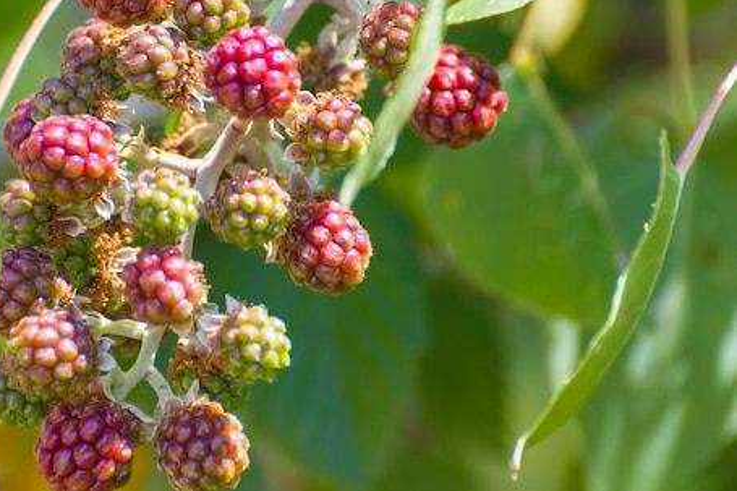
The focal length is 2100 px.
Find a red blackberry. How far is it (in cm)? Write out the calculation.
Position in the image: (459, 99)
Opposite edges: (436, 145), (481, 55)
Span in pixels = sqrt((481 - 436)^2 + (145 - 55)^2) = 101 px
Real span: about 1.5 cm
Depth = focal length * real span / span in pixels = 2100 * 1.5 / 101 = 31.2 cm
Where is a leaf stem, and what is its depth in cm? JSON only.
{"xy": [46, 17], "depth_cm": 29.5}
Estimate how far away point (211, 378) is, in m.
0.298
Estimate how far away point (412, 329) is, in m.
0.452
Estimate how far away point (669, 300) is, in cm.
41.7
